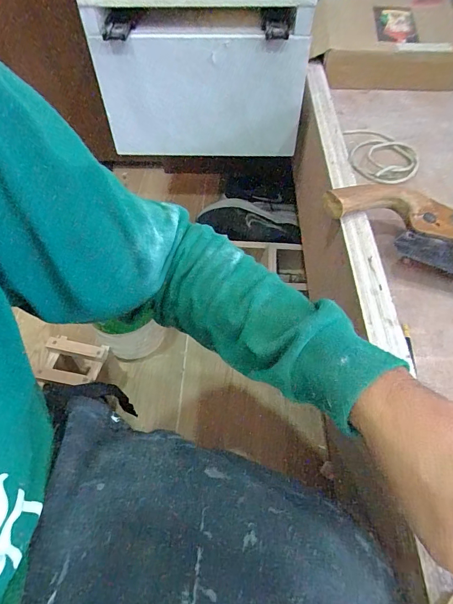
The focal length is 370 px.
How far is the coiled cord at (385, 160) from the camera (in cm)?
61.6
